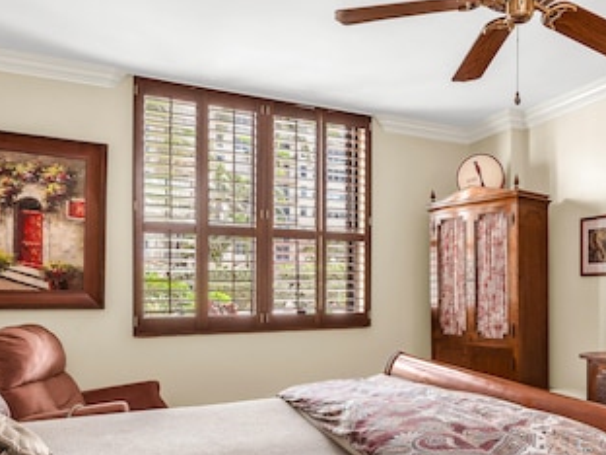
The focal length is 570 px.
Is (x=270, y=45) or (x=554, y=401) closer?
(x=554, y=401)

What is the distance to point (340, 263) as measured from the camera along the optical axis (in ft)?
15.0

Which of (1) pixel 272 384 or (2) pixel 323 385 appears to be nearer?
(2) pixel 323 385

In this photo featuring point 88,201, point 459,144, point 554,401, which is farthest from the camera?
point 459,144

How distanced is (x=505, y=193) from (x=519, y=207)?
14 centimetres

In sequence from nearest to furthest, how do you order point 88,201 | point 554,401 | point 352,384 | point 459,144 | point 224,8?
point 554,401 → point 352,384 → point 224,8 → point 88,201 → point 459,144

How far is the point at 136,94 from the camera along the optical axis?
424 cm

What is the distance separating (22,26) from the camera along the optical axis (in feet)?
11.8

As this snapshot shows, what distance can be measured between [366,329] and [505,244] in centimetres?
134

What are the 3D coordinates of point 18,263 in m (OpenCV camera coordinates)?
(-1.67, 0.25, 3.93)

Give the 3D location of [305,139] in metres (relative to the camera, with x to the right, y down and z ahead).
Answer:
(0.06, -0.66, 4.57)

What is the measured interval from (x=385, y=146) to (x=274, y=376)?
2.05m

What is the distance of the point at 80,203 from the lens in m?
4.08

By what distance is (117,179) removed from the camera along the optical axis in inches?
164

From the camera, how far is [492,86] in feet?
12.8

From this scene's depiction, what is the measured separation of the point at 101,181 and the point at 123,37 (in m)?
0.95

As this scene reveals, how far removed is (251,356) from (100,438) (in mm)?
2318

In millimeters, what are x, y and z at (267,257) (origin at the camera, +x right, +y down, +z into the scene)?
(-232, 236, 4371)

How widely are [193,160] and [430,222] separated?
73.6 inches

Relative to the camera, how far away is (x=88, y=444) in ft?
6.24

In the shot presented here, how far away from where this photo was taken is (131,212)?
4161 mm

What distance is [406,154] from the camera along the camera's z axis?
4851 millimetres
